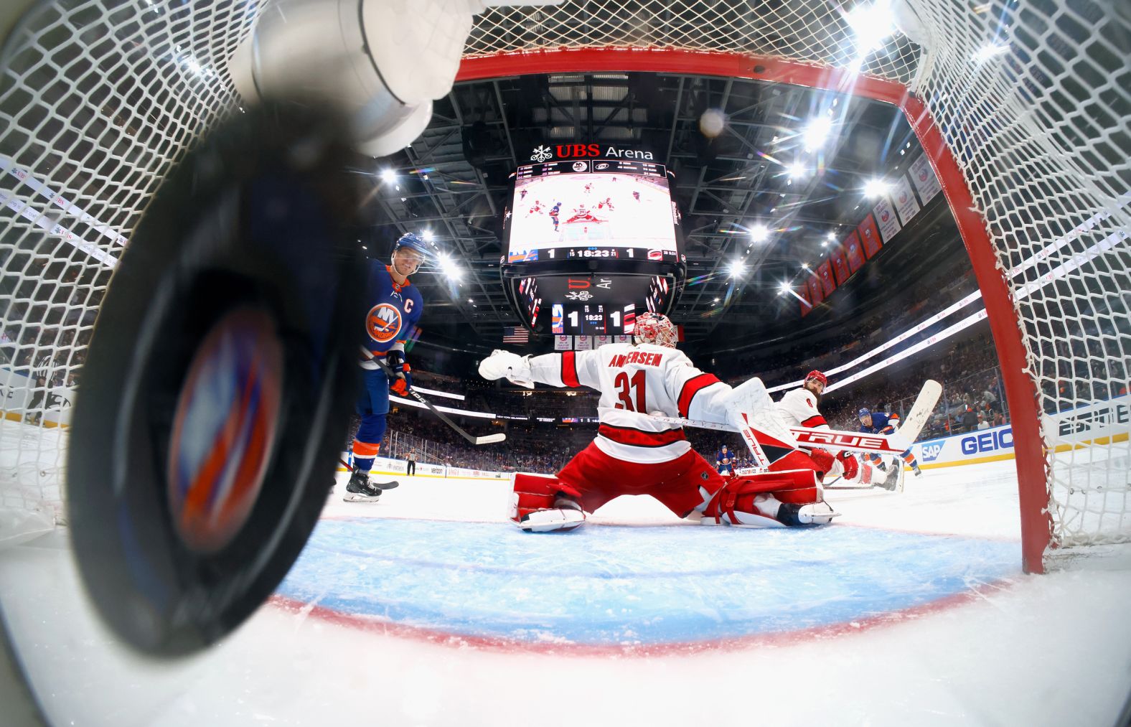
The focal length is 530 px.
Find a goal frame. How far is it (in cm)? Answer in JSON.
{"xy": [949, 188], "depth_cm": 105.0}
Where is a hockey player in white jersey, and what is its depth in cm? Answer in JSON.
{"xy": [659, 442], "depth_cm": 199.9}
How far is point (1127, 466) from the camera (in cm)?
87.8
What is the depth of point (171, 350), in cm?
70.6
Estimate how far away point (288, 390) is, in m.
0.82
